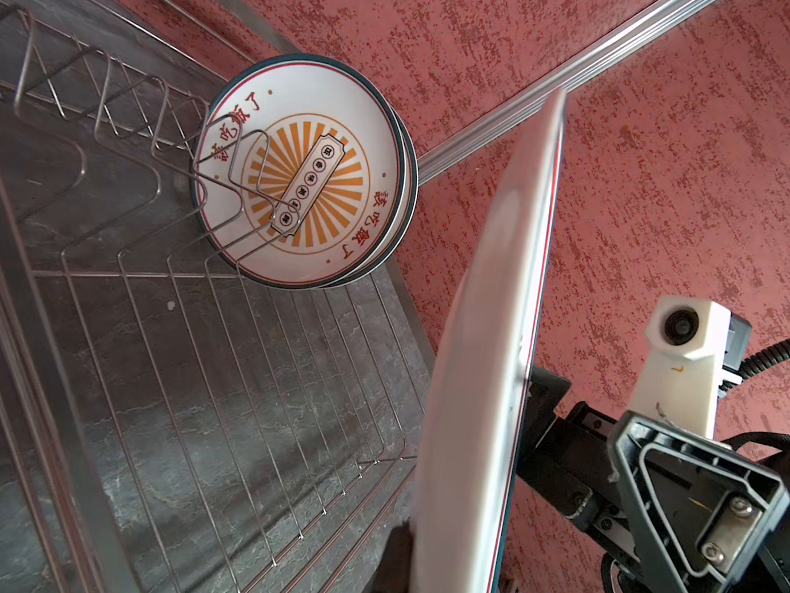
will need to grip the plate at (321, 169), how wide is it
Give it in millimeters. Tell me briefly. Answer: About 178 millimetres across.
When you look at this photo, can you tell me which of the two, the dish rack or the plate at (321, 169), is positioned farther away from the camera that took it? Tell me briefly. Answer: the plate
